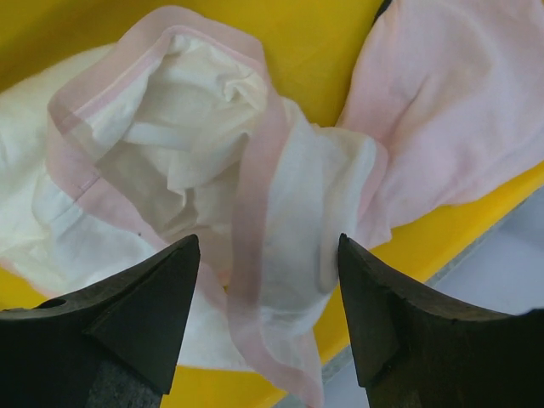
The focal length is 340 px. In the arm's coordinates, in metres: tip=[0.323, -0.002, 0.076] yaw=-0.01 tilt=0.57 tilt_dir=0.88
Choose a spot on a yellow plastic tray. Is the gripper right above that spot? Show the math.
Yellow plastic tray: at (312, 38)
Going straight down, the gripper lands at: (266, 243)
Error right in the picture ≈ 0.052 m
Error up in the picture ≈ 0.085 m
Picture right, in the arm's axes = (cos(yaw), sin(yaw)) = (cos(-0.01), sin(-0.01)) = (1.000, -0.010)
Picture up, in the arm's axes = (-sin(yaw), cos(yaw)) = (0.010, 1.000)
Move = error right × picture right + error up × picture up = 0.052 × (1.000, -0.010) + 0.085 × (0.010, 1.000) = (0.053, 0.084) m
Goal = tip + move = (0.323, -0.002) + (0.053, 0.084) = (0.376, 0.082) m
Length of the move = √(0.053² + 0.084²) = 0.099 m
Lined up (within 0.02 m)? 0.099 ≥ 0.02, so no
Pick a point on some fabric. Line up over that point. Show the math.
Fabric: at (446, 91)
Going straight down, the gripper lands at: (266, 243)
Error right in the picture ≈ 0.109 m
Error up in the picture ≈ 0.059 m
Picture right, in the arm's axes = (cos(yaw), sin(yaw)) = (cos(-0.01), sin(-0.01)) = (1.000, -0.010)
Picture up, in the arm's axes = (-sin(yaw), cos(yaw)) = (0.010, 1.000)
Move = error right × picture right + error up × picture up = 0.109 × (1.000, -0.010) + 0.059 × (0.010, 1.000) = (0.110, 0.058) m
Goal = tip + move = (0.323, -0.002) + (0.110, 0.058) = (0.433, 0.056) m
Length of the move = √(0.110² + 0.058²) = 0.124 m
Already lined up (within 0.02 m)? 0.124 ≥ 0.02, so no
